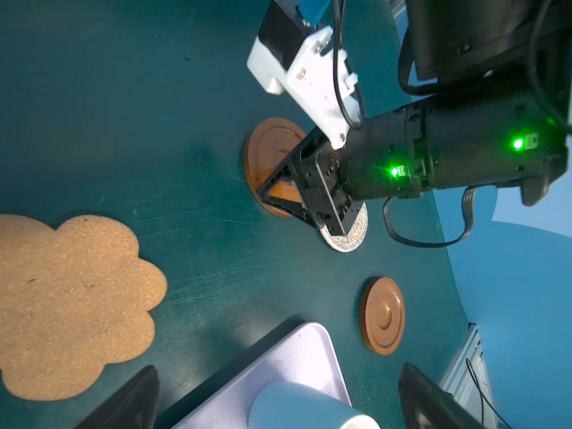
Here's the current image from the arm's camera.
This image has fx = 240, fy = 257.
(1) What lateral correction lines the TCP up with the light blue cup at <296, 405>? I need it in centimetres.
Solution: right by 1.7 centimetres
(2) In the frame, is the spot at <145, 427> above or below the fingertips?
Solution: below
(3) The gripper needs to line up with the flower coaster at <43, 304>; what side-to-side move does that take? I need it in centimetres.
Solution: left by 15.0 centimetres
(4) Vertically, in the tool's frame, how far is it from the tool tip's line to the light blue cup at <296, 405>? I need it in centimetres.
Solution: down by 12.4 centimetres
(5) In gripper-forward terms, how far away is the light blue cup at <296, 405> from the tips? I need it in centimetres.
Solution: 6.1 centimetres
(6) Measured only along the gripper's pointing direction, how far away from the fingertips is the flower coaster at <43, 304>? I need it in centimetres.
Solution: 6.1 centimetres
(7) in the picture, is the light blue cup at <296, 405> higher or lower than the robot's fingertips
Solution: lower
